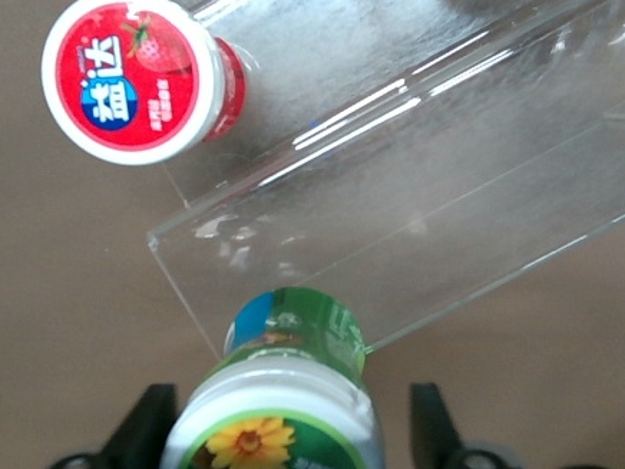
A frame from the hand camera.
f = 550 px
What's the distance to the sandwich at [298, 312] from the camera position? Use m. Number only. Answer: sandwich not found
Find the green gum. Give the pixel, then the depth in m. Answer: [278, 449], 0.127 meters
